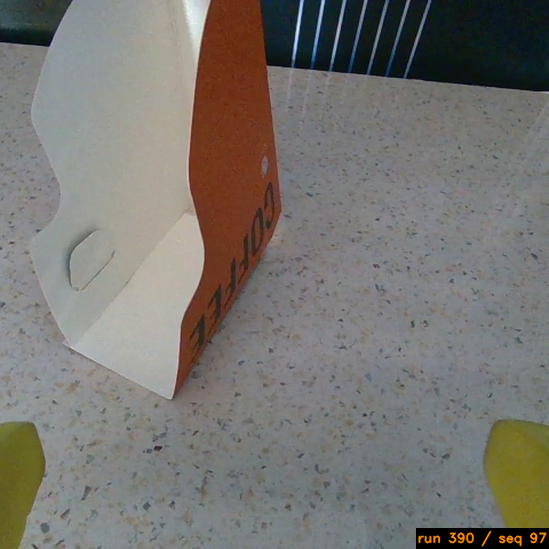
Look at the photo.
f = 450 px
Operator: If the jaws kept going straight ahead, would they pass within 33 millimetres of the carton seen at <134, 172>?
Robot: No.
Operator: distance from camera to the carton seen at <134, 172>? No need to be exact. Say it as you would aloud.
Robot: Two hundred four millimetres.
